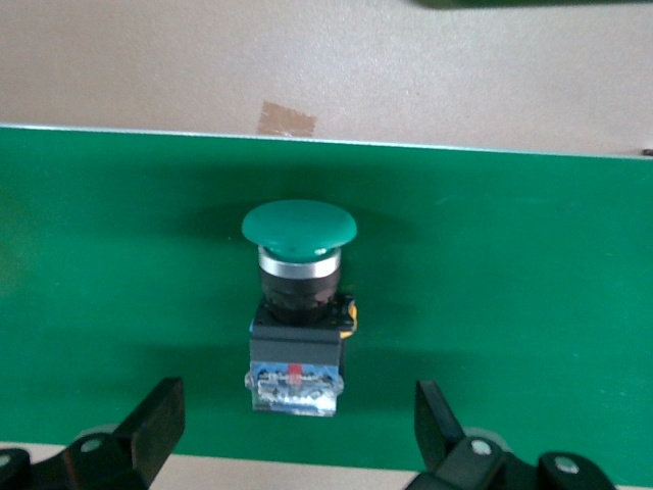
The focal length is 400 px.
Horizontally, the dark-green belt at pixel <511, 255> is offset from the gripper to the right.
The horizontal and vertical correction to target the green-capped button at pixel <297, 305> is 0.0 in to the left and 1.7 in up.
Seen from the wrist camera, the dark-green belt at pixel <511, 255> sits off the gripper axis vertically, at 2.2 in up.
